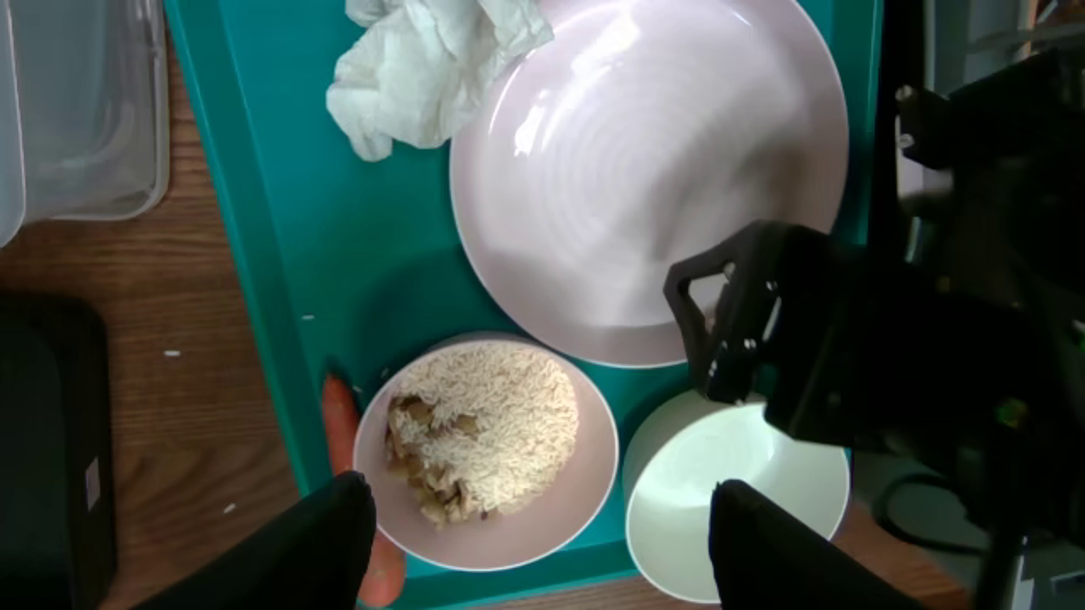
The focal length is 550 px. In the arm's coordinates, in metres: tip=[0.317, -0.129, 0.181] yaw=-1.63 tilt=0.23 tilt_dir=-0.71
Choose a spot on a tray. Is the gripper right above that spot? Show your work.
Tray: pixel (585, 565)
Going straight down, the gripper lands at: (491, 283)
Error right in the image ≈ 0.053 m
Error up in the image ≈ -0.173 m
Image right, in the arm's axes = (cos(yaw), sin(yaw)) = (cos(-1.63), sin(-1.63)) = (-0.059, -0.998)
Image up, in the arm's axes = (-sin(yaw), cos(yaw)) = (0.998, -0.059)
Move = error right · image right + error up · image up = 0.053 · (-0.059, -0.998) + (-0.173) · (0.998, -0.059) = (-0.176, -0.043) m
New position = tip + move = (0.317, -0.129) + (-0.176, -0.043) = (0.141, -0.172) m
Length of the move = √((-0.176)² + (-0.043)²) = 0.181 m
Lined up (within 0.02 m)? 0.181 ≥ 0.02, so no
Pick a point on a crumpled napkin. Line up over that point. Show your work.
Crumpled napkin: pixel (431, 68)
Going straight down, the gripper lands at: (491, 283)
Error right in the image ≈ -0.022 m
Error up in the image ≈ 0.089 m
Image right, in the arm's axes = (cos(yaw), sin(yaw)) = (cos(-1.63), sin(-1.63)) = (-0.059, -0.998)
Image up, in the arm's axes = (-sin(yaw), cos(yaw)) = (0.998, -0.059)
Move = error right · image right + error up · image up = -0.022 · (-0.059, -0.998) + 0.089 · (0.998, -0.059) = (0.090, 0.017) m
New position = tip + move = (0.317, -0.129) + (0.090, 0.017) = (0.407, -0.112) m
Length of the move = √(0.090² + 0.017²) = 0.092 m
Lined up already (within 0.02 m)? 0.092 ≥ 0.02, so no
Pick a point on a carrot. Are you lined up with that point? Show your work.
Carrot: pixel (344, 422)
Going straight down, the gripper lands at: (491, 283)
Error right in the image ≈ -0.071 m
Error up in the image ≈ -0.069 m
Image right, in the arm's axes = (cos(yaw), sin(yaw)) = (cos(-1.63), sin(-1.63)) = (-0.059, -0.998)
Image up, in the arm's axes = (-sin(yaw), cos(yaw)) = (0.998, -0.059)
Move = error right · image right + error up · image up = -0.071 · (-0.059, -0.998) + (-0.069) · (0.998, -0.059) = (-0.065, 0.075) m
New position = tip + move = (0.317, -0.129) + (-0.065, 0.075) = (0.252, -0.054) m
Length of the move = √((-0.065)² + 0.075²) = 0.099 m
Lined up (within 0.02 m)? 0.099 ≥ 0.02, so no
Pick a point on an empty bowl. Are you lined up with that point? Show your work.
Empty bowl: pixel (675, 509)
Going straight down, the gripper lands at: (491, 283)
Error right in the image ≈ 0.102 m
Error up in the image ≈ -0.133 m
Image right, in the arm's axes = (cos(yaw), sin(yaw)) = (cos(-1.63), sin(-1.63)) = (-0.059, -0.998)
Image up, in the arm's axes = (-sin(yaw), cos(yaw)) = (0.998, -0.059)
Move = error right · image right + error up · image up = 0.102 · (-0.059, -0.998) + (-0.133) · (0.998, -0.059) = (-0.139, -0.094) m
New position = tip + move = (0.317, -0.129) + (-0.139, -0.094) = (0.178, -0.223) m
Length of the move = √((-0.139)² + (-0.094)²) = 0.168 m
Lined up (within 0.02 m)? 0.168 ≥ 0.02, so no
